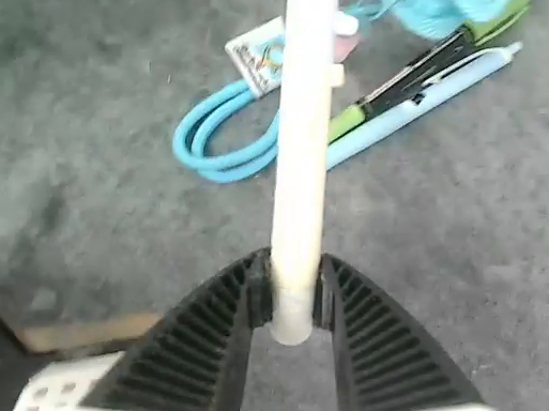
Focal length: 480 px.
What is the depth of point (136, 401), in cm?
8.0
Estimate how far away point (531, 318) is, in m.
0.276
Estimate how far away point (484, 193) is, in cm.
26.7
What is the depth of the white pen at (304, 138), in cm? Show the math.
True size ≈ 1.2 cm
Endpoints: (279, 137), (327, 140)
Size in the image = sqrt((327 - 279)^2 + (140 - 137)^2) = 48 px
Depth = focal length * true size / size in the image = 480 * 1.2 / 48 = 12.0 cm
